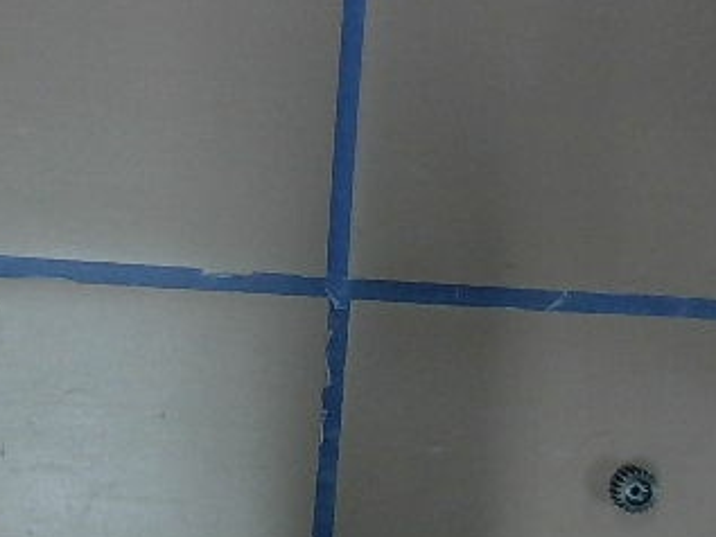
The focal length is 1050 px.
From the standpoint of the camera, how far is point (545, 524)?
1.653ft

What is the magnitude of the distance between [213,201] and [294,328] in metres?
0.07

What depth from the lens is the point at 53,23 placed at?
1.546ft

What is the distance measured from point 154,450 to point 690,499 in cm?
26.0

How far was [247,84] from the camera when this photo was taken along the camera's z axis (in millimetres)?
482

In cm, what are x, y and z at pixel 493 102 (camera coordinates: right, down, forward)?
(6.2, -7.5, 49.5)

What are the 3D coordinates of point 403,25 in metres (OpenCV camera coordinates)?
(0.020, -0.109, 0.489)

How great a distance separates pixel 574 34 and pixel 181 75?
0.18 metres

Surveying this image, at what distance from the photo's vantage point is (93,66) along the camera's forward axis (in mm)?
474

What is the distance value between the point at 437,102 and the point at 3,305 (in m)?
0.22

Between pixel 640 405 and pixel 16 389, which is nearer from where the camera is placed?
pixel 16 389

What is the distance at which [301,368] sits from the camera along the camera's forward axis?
0.49 meters

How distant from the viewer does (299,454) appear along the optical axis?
489 mm

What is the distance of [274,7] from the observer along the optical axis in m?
0.48

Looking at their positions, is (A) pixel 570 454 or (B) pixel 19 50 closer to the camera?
(B) pixel 19 50

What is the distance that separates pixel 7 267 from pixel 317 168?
14.8 centimetres

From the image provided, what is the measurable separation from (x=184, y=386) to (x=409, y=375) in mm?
106

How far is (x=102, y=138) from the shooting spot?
1.558 feet

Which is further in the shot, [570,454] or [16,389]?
[570,454]

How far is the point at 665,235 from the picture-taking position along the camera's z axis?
0.51m

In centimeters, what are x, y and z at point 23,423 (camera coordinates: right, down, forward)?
(-15.5, 7.1, 47.4)
